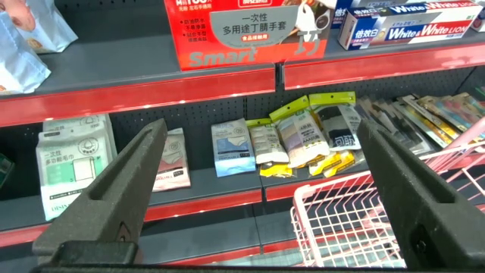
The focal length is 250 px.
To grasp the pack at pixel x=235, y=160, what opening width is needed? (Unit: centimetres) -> ~11.4 centimetres
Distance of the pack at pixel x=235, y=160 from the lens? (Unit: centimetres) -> ~72.6 centimetres
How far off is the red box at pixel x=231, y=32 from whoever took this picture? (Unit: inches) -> ~13.7 inches
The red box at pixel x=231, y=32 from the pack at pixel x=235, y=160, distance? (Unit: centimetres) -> ~43.3 centimetres
